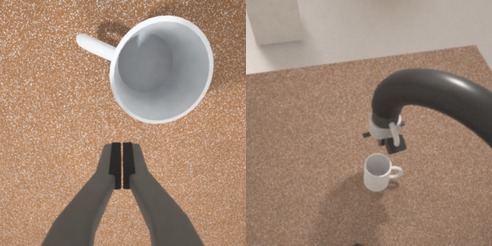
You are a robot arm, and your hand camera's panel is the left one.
- The mug at 157,68 is it farther from camera than the spot at 28,198?
- no
- Figure out the depth difference between the spot at 221,141 and the closer spot at 196,71
- 12.1 cm
- Is the spot at 209,225 in excess of 15 cm from the lens?
- yes
